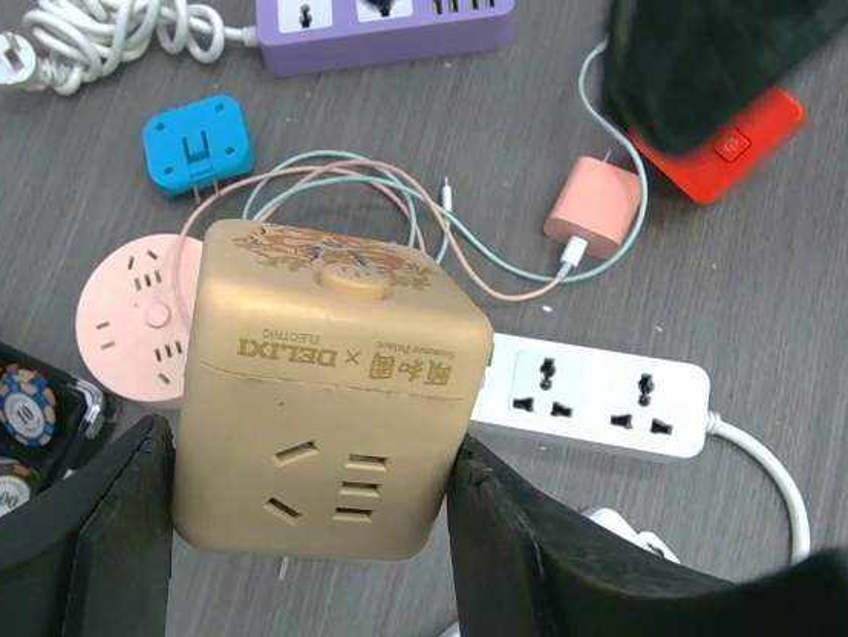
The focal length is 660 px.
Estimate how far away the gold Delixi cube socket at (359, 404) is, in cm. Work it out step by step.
True size ~ 5.4 cm
Endpoints: (183, 377), (469, 422)
Apparent size = sqrt((469 - 183)**2 + (422 - 377)**2) = 290 px
Depth = focal length * true size / apparent size = 660 * 5.4 / 290 = 12.3 cm
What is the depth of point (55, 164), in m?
0.44
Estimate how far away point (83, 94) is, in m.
0.45
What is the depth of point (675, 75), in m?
0.07
